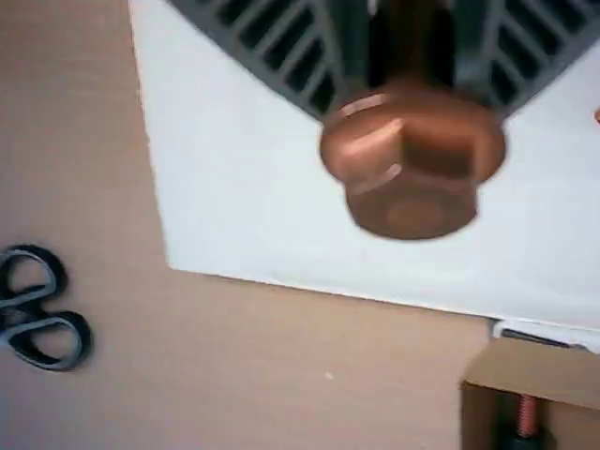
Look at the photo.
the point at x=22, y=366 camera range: 29.1 cm
